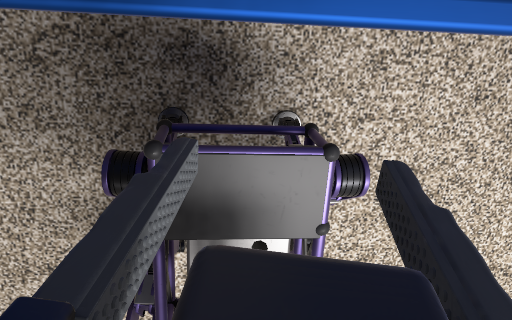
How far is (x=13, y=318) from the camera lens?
0.233 ft

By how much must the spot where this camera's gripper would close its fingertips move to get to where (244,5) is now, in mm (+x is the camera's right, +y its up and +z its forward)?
(-22, 111, 93)

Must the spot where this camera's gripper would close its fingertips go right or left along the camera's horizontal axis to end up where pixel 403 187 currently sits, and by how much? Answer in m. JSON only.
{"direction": "right", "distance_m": 0.041}

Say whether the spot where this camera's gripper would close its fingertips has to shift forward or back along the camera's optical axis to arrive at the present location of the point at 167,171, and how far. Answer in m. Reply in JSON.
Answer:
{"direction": "back", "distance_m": 0.033}

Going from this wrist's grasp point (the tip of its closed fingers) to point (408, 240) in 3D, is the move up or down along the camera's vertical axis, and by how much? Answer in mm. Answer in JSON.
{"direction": "down", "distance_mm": 24}

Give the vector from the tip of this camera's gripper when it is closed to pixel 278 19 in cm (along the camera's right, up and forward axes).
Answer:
(0.2, 10.4, 10.1)

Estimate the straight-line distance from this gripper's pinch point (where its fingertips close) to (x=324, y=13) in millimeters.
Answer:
152

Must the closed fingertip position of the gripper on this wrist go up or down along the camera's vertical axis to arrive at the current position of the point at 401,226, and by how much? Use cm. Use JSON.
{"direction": "down", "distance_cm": 2.1}

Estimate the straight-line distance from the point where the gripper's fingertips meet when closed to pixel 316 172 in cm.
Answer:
49.7

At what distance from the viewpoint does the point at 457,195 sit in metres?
1.35

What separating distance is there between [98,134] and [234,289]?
120.8 centimetres

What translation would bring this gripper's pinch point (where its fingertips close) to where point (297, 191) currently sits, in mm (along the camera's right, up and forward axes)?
(60, -53, 497)

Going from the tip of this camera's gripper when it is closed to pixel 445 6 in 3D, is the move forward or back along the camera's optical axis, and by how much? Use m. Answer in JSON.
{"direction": "forward", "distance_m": 0.107}

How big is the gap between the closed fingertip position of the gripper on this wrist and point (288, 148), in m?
0.48

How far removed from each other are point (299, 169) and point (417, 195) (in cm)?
51.8

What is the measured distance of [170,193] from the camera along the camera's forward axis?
12.9cm

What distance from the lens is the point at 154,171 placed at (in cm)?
13.4

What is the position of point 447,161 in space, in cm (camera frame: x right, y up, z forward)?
(66.7, -0.5, 130.2)

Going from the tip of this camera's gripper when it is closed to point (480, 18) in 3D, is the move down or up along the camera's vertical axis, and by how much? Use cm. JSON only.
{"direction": "up", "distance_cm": 10.9}

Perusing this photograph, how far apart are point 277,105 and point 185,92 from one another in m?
0.29
